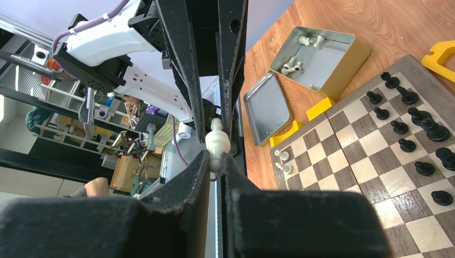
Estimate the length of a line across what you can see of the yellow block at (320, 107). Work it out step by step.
Physical size: about 5.1 cm
Endpoints: (308, 116), (331, 100)
Size in the image = sqrt((331 - 308)^2 + (116 - 100)^2) = 28 px
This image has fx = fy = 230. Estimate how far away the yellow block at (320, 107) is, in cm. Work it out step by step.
Distance from the camera = focal length * physical size / size in the image = 230 * 5.1 / 28 = 41.9 cm
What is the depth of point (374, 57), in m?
0.397
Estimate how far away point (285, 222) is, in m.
0.031
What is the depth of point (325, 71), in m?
0.480
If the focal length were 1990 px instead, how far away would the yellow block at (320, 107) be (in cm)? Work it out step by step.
Distance from the camera = focal length * physical size / size in the image = 1990 * 5.1 / 28 = 362.5 cm
